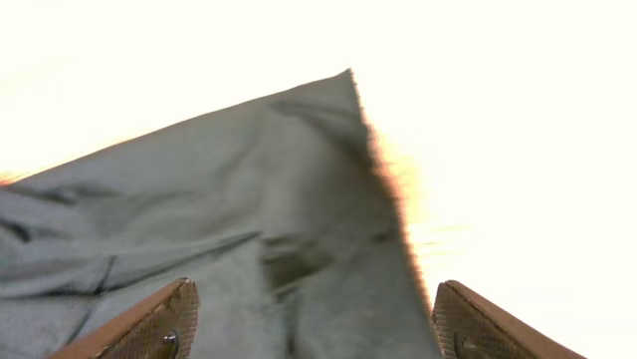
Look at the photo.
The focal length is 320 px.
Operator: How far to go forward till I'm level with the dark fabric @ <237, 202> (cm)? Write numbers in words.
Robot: Fifteen centimetres
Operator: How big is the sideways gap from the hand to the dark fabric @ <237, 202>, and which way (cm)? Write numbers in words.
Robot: Left six centimetres
